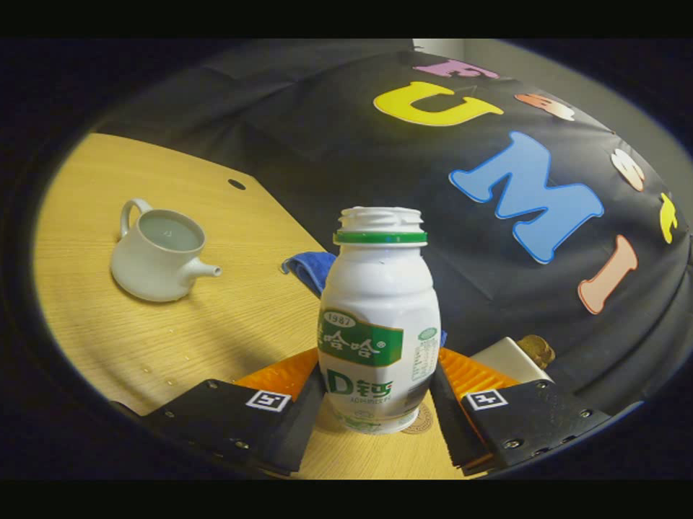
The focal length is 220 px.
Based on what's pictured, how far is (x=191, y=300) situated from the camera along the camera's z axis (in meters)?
0.163

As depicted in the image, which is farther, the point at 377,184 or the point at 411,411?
the point at 377,184

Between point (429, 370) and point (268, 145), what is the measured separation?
72.4 cm

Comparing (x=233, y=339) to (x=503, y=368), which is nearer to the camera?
(x=233, y=339)

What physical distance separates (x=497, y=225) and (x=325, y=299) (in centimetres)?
48.1

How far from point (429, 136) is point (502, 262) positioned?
392 mm

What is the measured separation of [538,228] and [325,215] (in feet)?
1.793

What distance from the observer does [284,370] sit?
102mm

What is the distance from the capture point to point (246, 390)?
7.0cm

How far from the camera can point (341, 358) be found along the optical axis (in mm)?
89

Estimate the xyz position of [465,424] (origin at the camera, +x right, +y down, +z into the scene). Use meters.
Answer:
(0.043, 0.069, 0.047)

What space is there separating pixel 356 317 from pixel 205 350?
14.4 centimetres

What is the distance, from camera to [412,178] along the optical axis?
1.499 ft

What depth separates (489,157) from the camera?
0.384 metres

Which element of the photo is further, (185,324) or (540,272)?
(540,272)

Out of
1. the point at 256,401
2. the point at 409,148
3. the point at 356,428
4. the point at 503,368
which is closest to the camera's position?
the point at 256,401

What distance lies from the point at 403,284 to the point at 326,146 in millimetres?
573

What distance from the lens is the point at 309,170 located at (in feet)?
1.776

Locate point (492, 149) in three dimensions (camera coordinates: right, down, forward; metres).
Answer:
(0.357, -0.333, 0.375)

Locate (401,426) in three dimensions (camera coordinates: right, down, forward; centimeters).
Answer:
(3.3, 12.3, 9.6)

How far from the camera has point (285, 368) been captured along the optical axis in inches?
4.09

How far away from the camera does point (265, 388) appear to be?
0.265ft

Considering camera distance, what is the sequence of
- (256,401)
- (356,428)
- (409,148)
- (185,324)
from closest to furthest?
1. (256,401)
2. (356,428)
3. (185,324)
4. (409,148)
